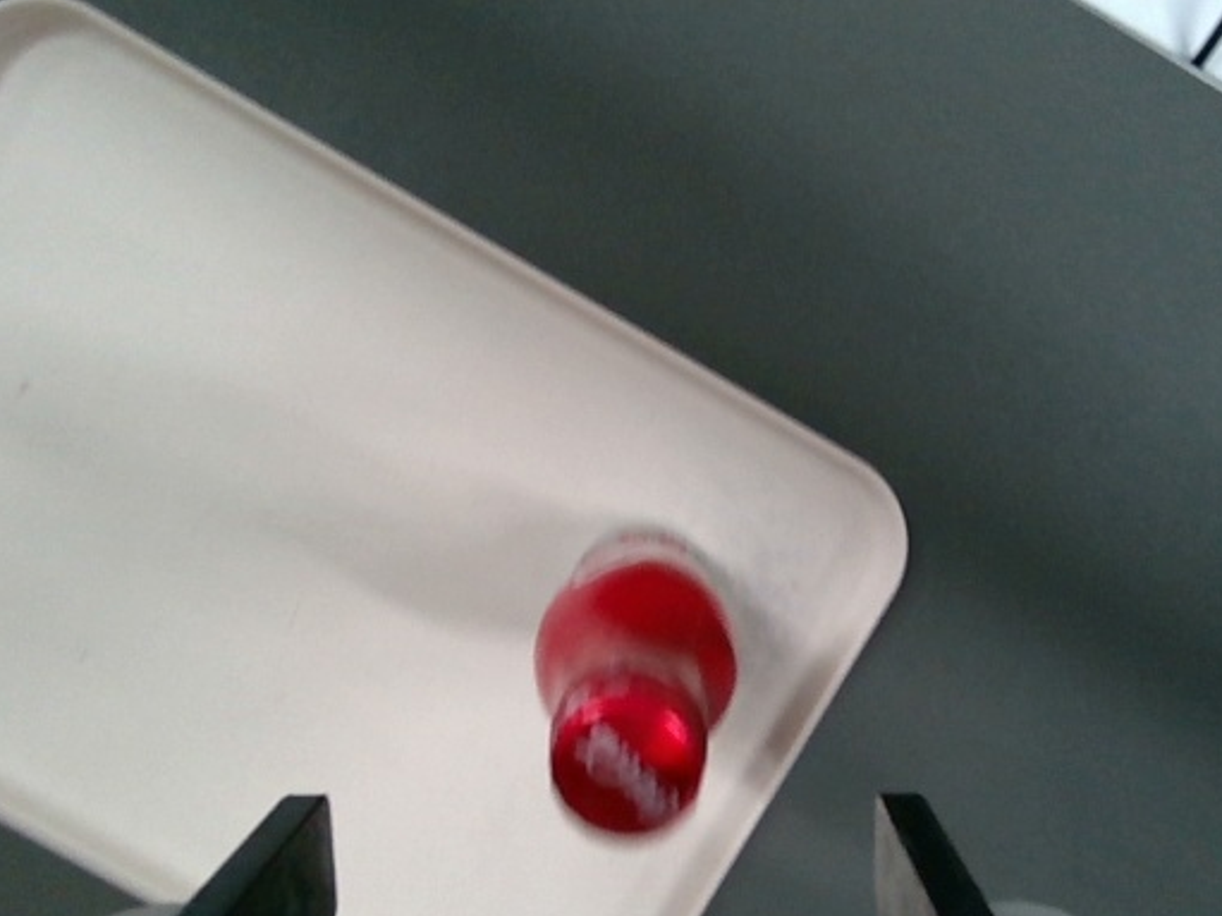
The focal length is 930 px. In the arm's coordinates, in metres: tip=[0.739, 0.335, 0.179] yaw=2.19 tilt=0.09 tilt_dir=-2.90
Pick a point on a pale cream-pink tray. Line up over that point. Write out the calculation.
Pale cream-pink tray: at (233, 446)
Where the gripper would land: (597, 785)
Gap right in the picture ≈ -0.138 m
Gap up in the picture ≈ 0.065 m
Picture right, in the arm's axes = (cos(yaw), sin(yaw)) = (cos(2.19), sin(2.19)) = (-0.580, 0.814)
Picture up, in the arm's axes = (-sin(yaw), cos(yaw)) = (-0.814, -0.580)
Move = gap right · picture right + gap up · picture up = -0.138 · (-0.580, 0.814) + 0.065 · (-0.814, -0.580) = (0.027, -0.150) m
New position = tip + move = (0.739, 0.335) + (0.027, -0.150) = (0.766, 0.185) m
Distance to move = √(0.027² + (-0.150)²) = 0.152 m
Lined up to begin with (within 0.02 m)? 0.152 ≥ 0.02, so no
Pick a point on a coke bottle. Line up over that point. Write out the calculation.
Coke bottle: at (634, 680)
Where the gripper would land: (597, 785)
Gap right in the picture ≈ 0.007 m
Gap up in the picture ≈ 0.017 m
Picture right, in the arm's axes = (cos(yaw), sin(yaw)) = (cos(2.19), sin(2.19)) = (-0.580, 0.814)
Picture up, in the arm's axes = (-sin(yaw), cos(yaw)) = (-0.814, -0.580)
Move = gap right · picture right + gap up · picture up = 0.007 · (-0.580, 0.814) + 0.017 · (-0.814, -0.580) = (-0.018, -0.004) m
New position = tip + move = (0.739, 0.335) + (-0.018, -0.004) = (0.721, 0.331) m
Distance to move = √((-0.018)² + (-0.004)²) = 0.018 m
Lined up to begin with (within 0.02 m)? 0.018 < 0.02, so yes
